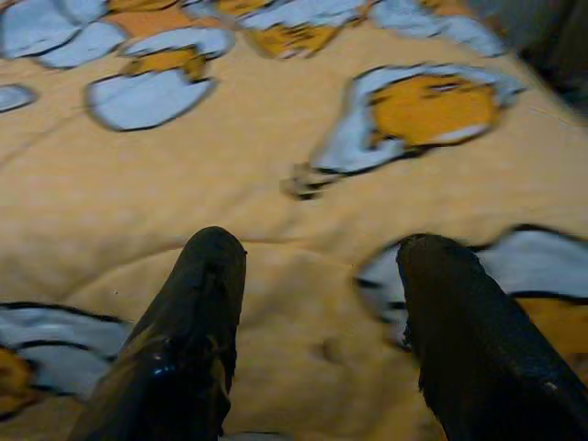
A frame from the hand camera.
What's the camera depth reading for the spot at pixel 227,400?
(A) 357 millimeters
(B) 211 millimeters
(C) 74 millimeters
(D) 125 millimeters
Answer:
(C) 74 millimeters
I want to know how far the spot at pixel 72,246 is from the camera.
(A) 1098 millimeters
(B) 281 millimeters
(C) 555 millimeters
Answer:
(B) 281 millimeters
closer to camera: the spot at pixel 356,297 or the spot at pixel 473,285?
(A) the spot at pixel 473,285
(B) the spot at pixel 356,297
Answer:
(A) the spot at pixel 473,285
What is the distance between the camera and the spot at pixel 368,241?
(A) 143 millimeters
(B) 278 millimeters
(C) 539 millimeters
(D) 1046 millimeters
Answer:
(B) 278 millimeters
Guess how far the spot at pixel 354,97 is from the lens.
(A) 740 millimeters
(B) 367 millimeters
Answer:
(B) 367 millimeters
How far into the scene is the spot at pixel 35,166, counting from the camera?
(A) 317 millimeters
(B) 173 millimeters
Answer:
(A) 317 millimeters
